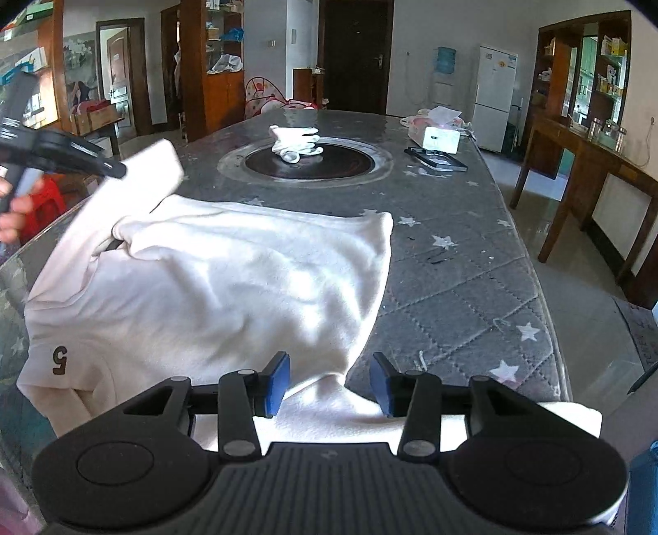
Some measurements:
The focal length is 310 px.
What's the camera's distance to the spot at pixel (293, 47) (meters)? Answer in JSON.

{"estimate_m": 3.01}

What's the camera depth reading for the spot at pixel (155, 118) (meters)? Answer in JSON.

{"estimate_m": 3.73}

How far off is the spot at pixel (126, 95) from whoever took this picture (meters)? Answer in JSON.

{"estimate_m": 3.39}

